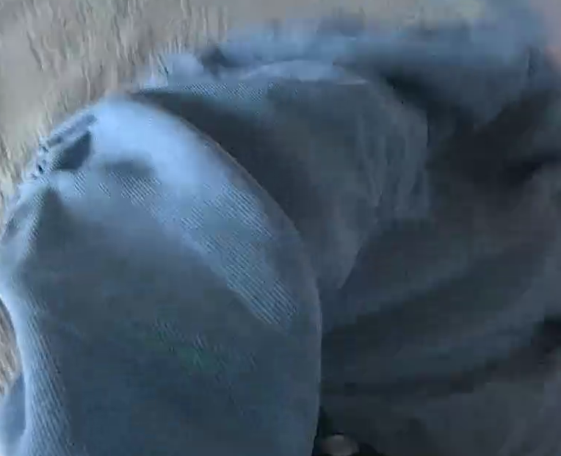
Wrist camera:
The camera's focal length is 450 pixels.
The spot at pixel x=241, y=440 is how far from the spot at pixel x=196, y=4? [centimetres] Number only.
31.8
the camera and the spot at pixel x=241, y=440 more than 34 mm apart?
yep
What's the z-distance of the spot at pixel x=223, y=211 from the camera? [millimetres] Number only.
83
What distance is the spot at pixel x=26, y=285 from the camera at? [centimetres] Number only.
7.2
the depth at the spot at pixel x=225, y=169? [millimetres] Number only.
86
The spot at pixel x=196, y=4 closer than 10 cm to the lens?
nope
